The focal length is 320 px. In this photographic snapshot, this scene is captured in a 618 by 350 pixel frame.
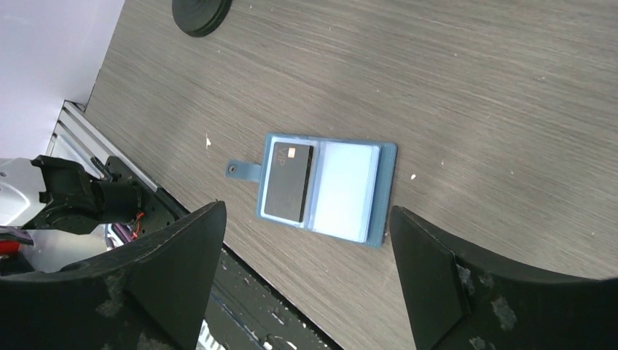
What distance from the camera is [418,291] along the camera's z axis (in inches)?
4.25

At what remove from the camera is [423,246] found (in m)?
0.103

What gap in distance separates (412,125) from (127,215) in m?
0.412

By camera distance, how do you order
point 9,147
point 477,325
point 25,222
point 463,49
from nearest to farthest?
point 477,325 < point 463,49 < point 25,222 < point 9,147

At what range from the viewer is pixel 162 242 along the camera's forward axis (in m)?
0.094

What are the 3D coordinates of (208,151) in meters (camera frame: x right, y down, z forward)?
(-0.141, -0.034, 0.434)

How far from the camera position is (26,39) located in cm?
53.0

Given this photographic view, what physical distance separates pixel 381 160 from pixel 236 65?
24.1 centimetres

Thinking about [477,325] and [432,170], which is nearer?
[477,325]

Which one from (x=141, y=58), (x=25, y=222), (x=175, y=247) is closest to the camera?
(x=175, y=247)

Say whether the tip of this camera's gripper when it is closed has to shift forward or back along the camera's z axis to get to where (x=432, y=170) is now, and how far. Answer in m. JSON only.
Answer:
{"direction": "forward", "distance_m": 0.147}

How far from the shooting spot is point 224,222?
15.0cm

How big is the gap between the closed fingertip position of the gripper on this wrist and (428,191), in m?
0.187

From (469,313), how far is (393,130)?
25.9cm

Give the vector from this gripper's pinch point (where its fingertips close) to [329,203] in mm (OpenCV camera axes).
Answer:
(23, 11, 179)

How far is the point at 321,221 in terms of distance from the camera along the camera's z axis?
332 millimetres

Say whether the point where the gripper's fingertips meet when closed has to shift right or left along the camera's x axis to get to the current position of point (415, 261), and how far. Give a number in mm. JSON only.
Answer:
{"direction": "right", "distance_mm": 40}

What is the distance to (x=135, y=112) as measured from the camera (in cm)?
51.9

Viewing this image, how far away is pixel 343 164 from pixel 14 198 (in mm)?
351

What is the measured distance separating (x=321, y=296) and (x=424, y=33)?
0.291m

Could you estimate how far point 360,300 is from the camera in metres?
0.322

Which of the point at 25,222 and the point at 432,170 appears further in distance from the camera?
the point at 25,222

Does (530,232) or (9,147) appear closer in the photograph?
(530,232)

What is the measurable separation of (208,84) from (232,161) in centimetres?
13.5

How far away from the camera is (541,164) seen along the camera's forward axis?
257 mm

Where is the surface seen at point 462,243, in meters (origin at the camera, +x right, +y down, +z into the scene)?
(0.046, 0.020, 0.095)

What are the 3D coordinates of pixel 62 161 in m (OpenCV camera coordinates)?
(-0.312, -0.019, 0.392)
